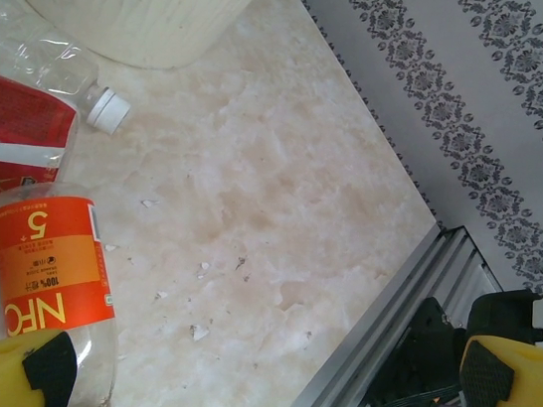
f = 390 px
(1) By how much, and which way, is the orange-label bottle off to the side of the gripper? In cm, please. Format: JSON Positive means right.
Solution: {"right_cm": -12.0}
(2) Is the orange-label bottle still farther away than 20cm along the line the tool tip is pointing? Format: JSON
Solution: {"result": false}
